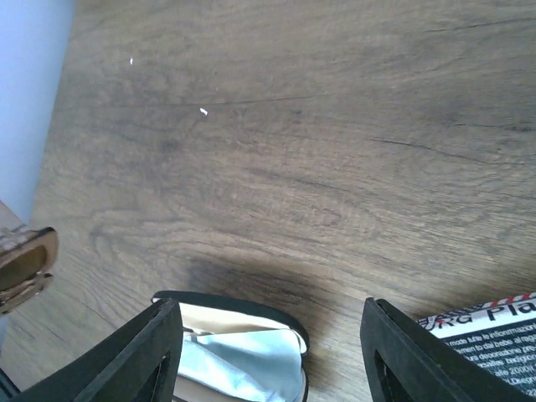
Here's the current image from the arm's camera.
1. Depth of the light blue cloth at <249, 366> from the viewer (centimetres)?
27.9
2. Where is the light blue cloth at <249, 366> left-right relative to the gripper fingers, and how far (centimetres)? Positive means right.
-1.7
